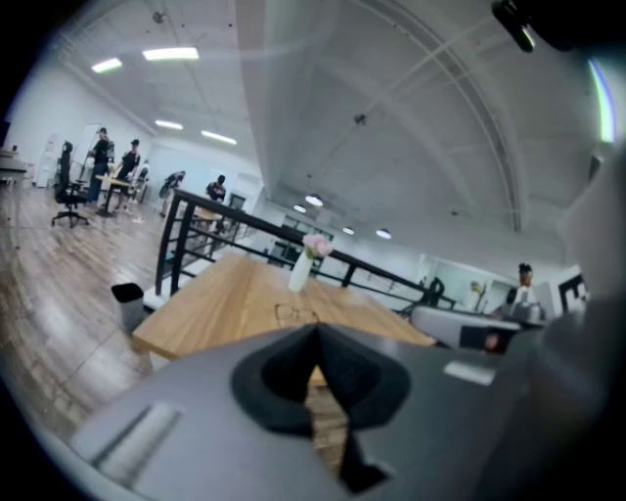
**Depth-wise, which is further back, the spot at pixel column 250, row 268 or the spot at pixel column 211, row 269?
a: the spot at pixel column 211, row 269
b: the spot at pixel column 250, row 268**
b

**the spot at pixel column 185, row 291 vs the spot at pixel column 297, row 142, which is further away
a: the spot at pixel column 185, row 291
b: the spot at pixel column 297, row 142**
b

**Ranking the spot at pixel column 360, row 225 and the spot at pixel column 401, row 229 by distance from the camera, which comes out farther?
a: the spot at pixel column 360, row 225
b: the spot at pixel column 401, row 229**
a

**depth from camera for the spot at pixel column 375, row 248
a: 432 centimetres
b: 687 centimetres
c: 1093 centimetres
d: 1738 centimetres**
b

**The spot at pixel column 360, row 225 and the spot at pixel column 401, row 229: distance?
a: 55 centimetres
b: 102 centimetres
c: 188 centimetres**
c

